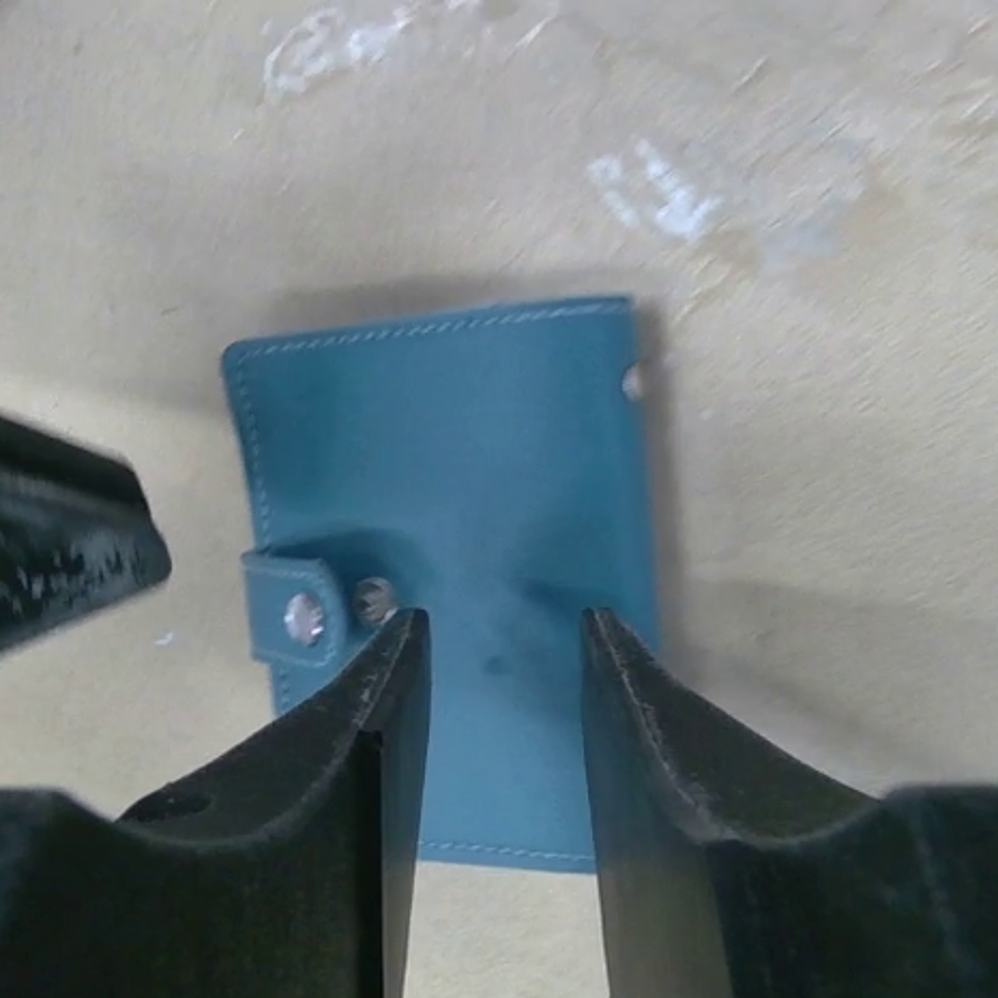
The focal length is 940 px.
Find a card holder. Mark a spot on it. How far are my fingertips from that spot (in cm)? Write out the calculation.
Where the fingertips would meet: pixel (503, 626), depth ≈ 15.0 cm
Card holder: pixel (436, 430), depth ≈ 17.6 cm
Forward = object depth - fingertip depth = 17.6 - 15.0 = 2.6 cm
Right of the fingertips ≈ -1.3 cm
Down from the fingertips ≈ -3.4 cm
Straight-line distance = √(forward² + right² + down²) = √(2.6² + (-1.3)² + (-3.4)²) = 4.5 cm
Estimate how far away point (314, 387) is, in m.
0.183
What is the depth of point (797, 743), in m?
0.169
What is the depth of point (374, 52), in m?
0.179
